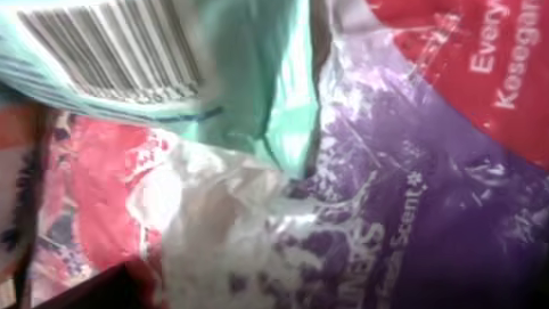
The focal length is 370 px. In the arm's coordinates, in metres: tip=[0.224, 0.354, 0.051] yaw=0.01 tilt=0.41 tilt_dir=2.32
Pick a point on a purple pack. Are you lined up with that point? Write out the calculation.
Purple pack: at (433, 179)
Spot straight below the gripper: (306, 287)
Error right in the picture ≈ 0.028 m
Error up in the picture ≈ 0.034 m
Picture right, in the arm's axes = (cos(yaw), sin(yaw)) = (cos(0.01), sin(0.01)) = (1.000, 0.010)
Picture up, in the arm's axes = (-sin(yaw), cos(yaw)) = (-0.010, 1.000)
Move = error right × picture right + error up × picture up = 0.028 × (1.000, 0.010) + 0.034 × (-0.010, 1.000) = (0.028, 0.034) m
Target = tip + move = (0.224, 0.354) + (0.028, 0.034) = (0.252, 0.388) m
Distance to move = √(0.028² + 0.034²) = 0.044 m
Lined up (within 0.02 m)? 0.044 ≥ 0.02, so no
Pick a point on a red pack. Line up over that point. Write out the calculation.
Red pack: at (91, 189)
Spot straight below the gripper: (306, 287)
Error right in the picture ≈ -0.054 m
Error up in the picture ≈ 0.025 m
Picture right, in the arm's axes = (cos(yaw), sin(yaw)) = (cos(0.01), sin(0.01)) = (1.000, 0.010)
Picture up, in the arm's axes = (-sin(yaw), cos(yaw)) = (-0.010, 1.000)
Move = error right × picture right + error up × picture up = -0.054 × (1.000, 0.010) + 0.025 × (-0.010, 1.000) = (-0.054, 0.024) m
Target = tip + move = (0.224, 0.354) + (-0.054, 0.024) = (0.170, 0.378) m
Distance to move = √((-0.054)² + 0.024²) = 0.059 m
Already lined up (within 0.02 m)? 0.059 ≥ 0.02, so no
